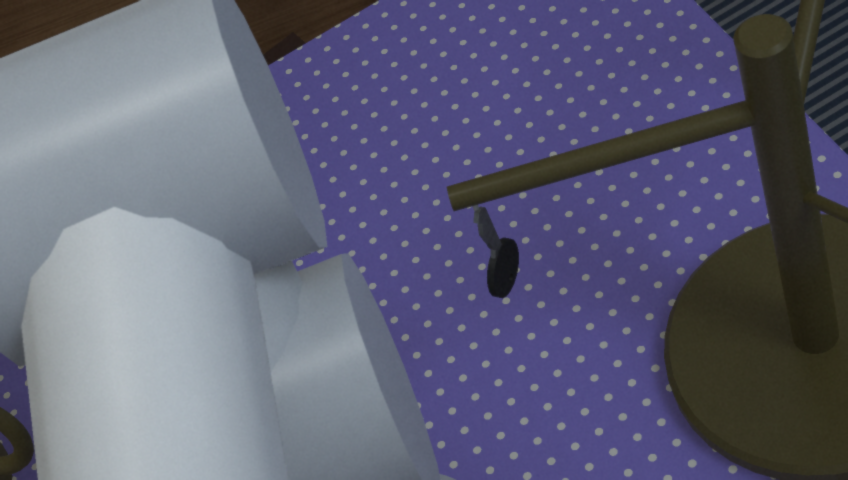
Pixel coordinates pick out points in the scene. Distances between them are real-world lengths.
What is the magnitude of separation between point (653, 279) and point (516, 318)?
0.237 feet

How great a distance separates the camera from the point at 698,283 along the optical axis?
79.9cm

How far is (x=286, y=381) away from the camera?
1.825ft

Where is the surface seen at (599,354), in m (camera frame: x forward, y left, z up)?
(0.808, -0.087, -0.057)

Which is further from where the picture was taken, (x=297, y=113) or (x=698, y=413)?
(x=297, y=113)

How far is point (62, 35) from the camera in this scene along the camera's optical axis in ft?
1.77

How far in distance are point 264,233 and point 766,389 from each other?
1.061ft

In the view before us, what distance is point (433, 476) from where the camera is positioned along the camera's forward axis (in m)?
0.60

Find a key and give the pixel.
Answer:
(500, 256)

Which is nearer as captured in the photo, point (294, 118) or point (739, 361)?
point (739, 361)

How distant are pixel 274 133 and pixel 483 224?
14.3 centimetres

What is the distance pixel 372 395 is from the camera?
0.55 m

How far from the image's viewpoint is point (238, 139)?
1.647 ft

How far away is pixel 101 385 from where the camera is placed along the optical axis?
0.49 metres

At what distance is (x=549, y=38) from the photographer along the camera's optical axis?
940 mm

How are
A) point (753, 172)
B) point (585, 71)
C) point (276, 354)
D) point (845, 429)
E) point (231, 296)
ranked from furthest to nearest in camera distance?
point (585, 71) → point (753, 172) → point (845, 429) → point (276, 354) → point (231, 296)

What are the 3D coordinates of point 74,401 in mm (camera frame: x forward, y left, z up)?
(489, 104, -48)

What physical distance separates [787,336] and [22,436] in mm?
376
